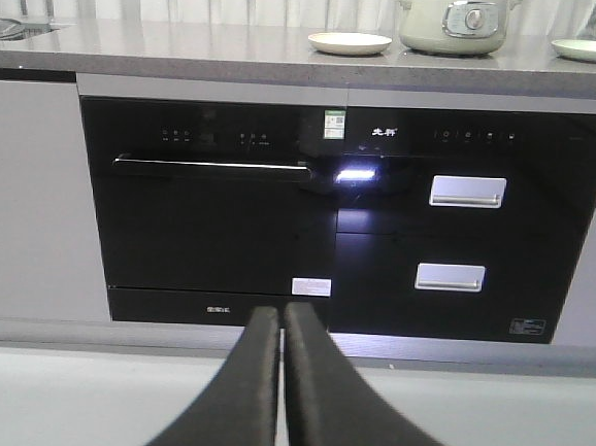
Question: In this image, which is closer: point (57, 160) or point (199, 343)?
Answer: point (57, 160)

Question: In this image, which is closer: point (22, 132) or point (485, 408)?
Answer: point (22, 132)

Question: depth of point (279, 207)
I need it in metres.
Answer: 1.21 m

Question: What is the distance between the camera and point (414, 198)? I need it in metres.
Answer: 1.20 m

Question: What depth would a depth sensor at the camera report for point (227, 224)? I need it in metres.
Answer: 1.23 m

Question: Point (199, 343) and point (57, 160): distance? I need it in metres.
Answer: 0.60 m

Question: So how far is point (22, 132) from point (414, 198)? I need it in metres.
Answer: 0.89 m

